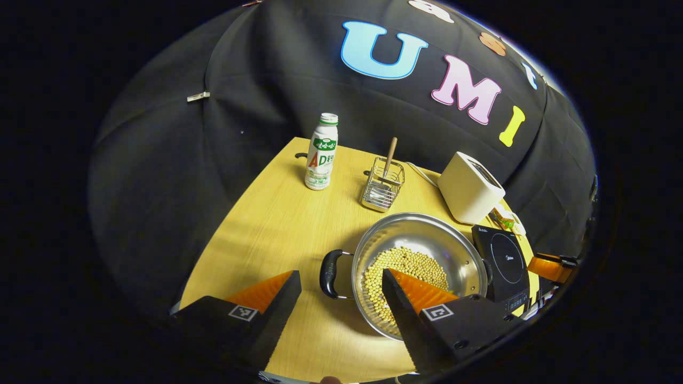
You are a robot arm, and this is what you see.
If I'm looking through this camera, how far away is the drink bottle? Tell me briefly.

Roughly 0.348 m.

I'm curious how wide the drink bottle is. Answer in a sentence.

I'd estimate 0.058 m.

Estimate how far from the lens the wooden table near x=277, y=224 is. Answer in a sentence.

That's 0.305 m.

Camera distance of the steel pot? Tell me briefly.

Looks like 0.311 m.

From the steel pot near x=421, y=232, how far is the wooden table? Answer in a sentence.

My estimate is 0.284 m.

